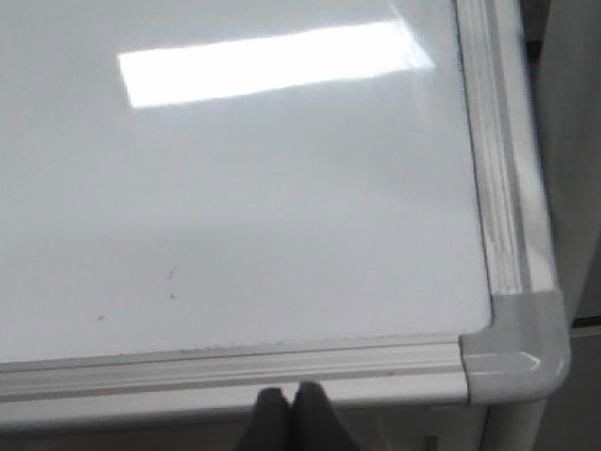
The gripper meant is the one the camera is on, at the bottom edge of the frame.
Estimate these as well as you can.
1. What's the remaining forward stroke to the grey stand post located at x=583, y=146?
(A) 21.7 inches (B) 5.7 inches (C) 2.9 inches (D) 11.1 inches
C
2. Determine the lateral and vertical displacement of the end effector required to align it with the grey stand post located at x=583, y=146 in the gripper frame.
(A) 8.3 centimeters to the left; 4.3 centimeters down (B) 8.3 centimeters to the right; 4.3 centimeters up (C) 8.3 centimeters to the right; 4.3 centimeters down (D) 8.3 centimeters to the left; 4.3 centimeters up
B
